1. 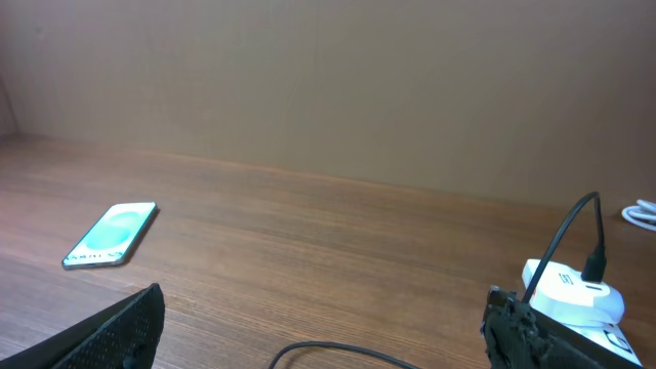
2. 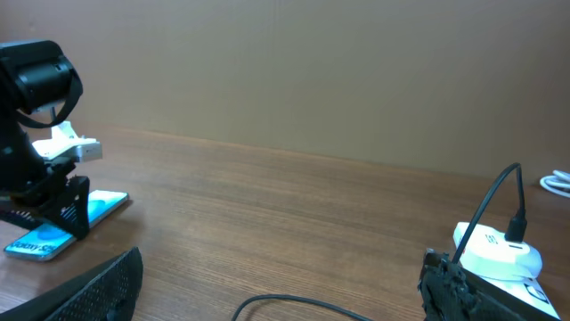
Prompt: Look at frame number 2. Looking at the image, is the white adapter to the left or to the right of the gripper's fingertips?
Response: right

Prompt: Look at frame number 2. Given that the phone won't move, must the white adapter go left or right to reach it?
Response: left

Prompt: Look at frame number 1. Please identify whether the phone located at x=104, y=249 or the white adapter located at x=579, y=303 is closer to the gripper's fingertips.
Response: the white adapter

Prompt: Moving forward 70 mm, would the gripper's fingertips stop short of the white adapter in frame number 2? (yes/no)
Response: yes

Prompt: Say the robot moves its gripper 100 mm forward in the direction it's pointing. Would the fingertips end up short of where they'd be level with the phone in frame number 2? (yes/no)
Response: yes

